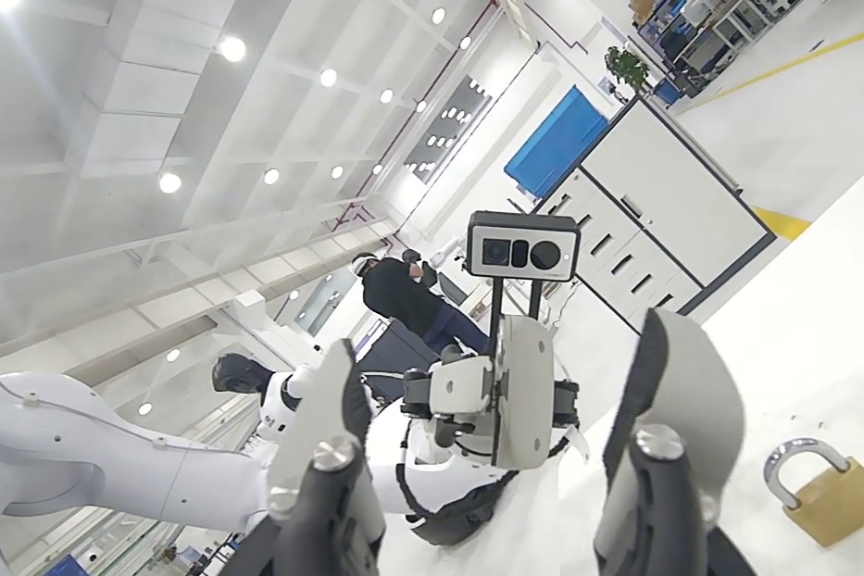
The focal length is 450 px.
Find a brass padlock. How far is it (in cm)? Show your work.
Position in the image: (844, 497)
Endpoints: (778, 446), (861, 525)
Size in the image = √((861 - 778)² + (525 - 446)²) = 115 px
Physical size ≈ 5.8 cm
Distance from the camera = focal length · physical size / size in the image = 450 · 5.8 / 115 = 22.7 cm
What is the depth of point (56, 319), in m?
3.595
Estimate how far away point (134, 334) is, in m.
4.055
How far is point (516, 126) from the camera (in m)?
5.381
